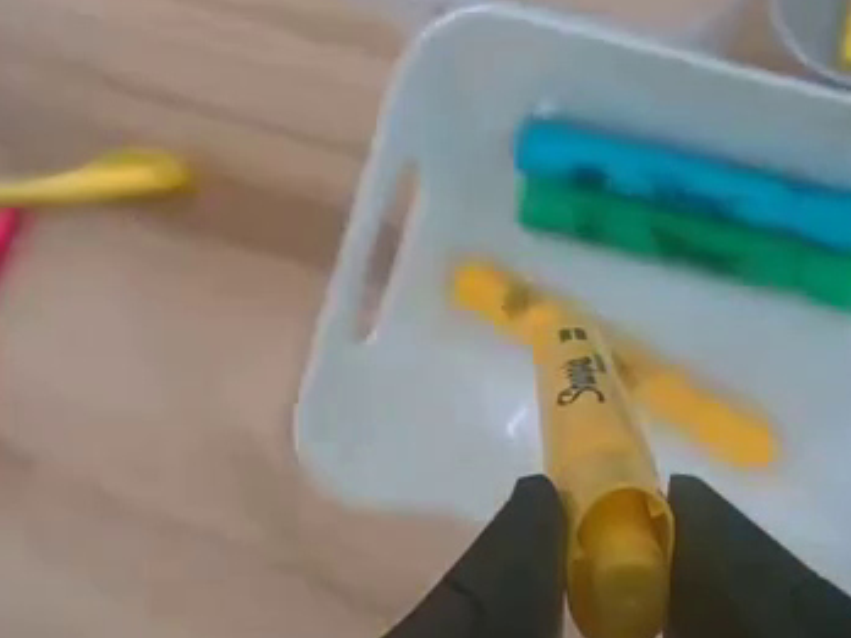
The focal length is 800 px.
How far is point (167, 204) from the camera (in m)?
0.325
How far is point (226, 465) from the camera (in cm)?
32.1
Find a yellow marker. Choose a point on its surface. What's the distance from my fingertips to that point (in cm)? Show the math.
Where the fingertips would meet: pixel (603, 514), depth ≈ 10.9 cm
Yellow marker: pixel (725, 426), depth ≈ 25.8 cm
Ahead = object depth − fingertip depth = 25.8 − 10.9 = 14.9 cm
Right of the fingertips ≈ 5.4 cm
Down from the fingertips ≈ -0.3 cm
Distance = √(ahead² + right² + down²) = √(14.9² + 5.4² + (-0.3)²) = 15.9 cm
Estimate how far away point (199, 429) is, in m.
0.323
